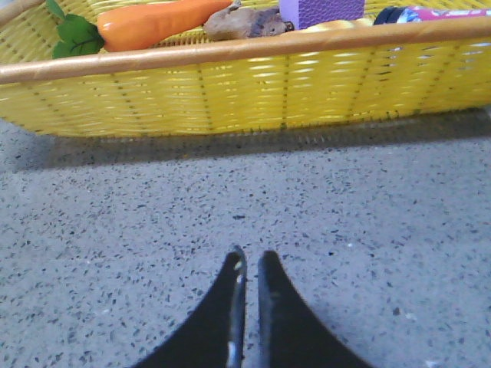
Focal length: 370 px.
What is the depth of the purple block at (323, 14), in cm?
33.4
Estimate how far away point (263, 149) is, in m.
0.236
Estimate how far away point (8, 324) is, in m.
0.152
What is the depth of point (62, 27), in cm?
32.5
